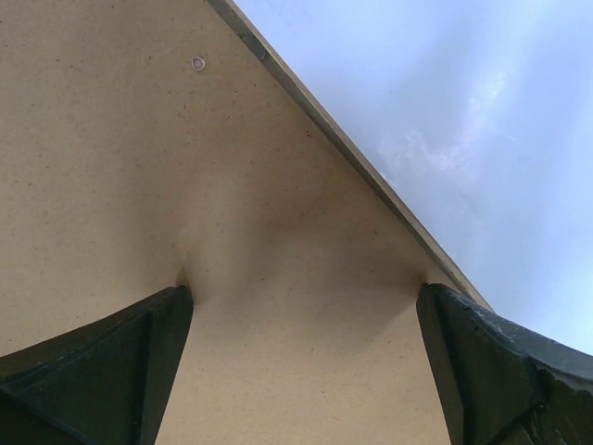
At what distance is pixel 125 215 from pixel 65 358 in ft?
0.216

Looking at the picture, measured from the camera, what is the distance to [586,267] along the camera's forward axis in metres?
0.149

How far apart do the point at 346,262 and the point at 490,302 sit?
0.064 meters

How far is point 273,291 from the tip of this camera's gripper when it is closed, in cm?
1.3

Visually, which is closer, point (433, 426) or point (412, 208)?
point (412, 208)

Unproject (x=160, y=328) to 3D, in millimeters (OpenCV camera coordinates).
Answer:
(-42, 33, 125)

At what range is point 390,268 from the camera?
14.9cm

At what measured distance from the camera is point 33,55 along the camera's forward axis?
11.9cm

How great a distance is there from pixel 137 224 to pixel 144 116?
0.124 ft

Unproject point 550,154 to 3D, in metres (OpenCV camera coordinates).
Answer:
(0.088, -0.023, 0.130)

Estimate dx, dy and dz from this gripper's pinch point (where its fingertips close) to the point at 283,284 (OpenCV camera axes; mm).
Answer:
(-8, -3, 4)

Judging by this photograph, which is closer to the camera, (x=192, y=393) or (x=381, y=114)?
(x=381, y=114)

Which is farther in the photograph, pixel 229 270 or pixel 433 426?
pixel 433 426

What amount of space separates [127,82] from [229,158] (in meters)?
0.036

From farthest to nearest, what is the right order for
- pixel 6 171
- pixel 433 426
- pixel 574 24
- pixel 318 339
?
pixel 433 426 > pixel 318 339 > pixel 6 171 > pixel 574 24

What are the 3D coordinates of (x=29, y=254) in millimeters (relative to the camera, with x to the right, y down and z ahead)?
(-95, 11, 147)

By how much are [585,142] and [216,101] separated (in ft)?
0.405

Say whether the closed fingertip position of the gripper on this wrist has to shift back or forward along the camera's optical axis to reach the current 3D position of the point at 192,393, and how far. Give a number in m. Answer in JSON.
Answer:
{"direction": "forward", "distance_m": 0.029}

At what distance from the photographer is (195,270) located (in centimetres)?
15.0

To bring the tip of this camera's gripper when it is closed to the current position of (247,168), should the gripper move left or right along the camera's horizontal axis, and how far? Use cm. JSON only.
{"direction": "left", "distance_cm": 1.9}

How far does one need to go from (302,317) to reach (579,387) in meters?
0.110

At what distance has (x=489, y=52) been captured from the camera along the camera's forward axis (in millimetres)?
117

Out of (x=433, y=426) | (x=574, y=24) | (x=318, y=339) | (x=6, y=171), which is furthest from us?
(x=433, y=426)

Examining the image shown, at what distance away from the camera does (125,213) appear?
14.0 cm

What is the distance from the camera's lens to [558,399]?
0.063 meters

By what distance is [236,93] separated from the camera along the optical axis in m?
0.122

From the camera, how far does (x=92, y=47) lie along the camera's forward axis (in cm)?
11.8
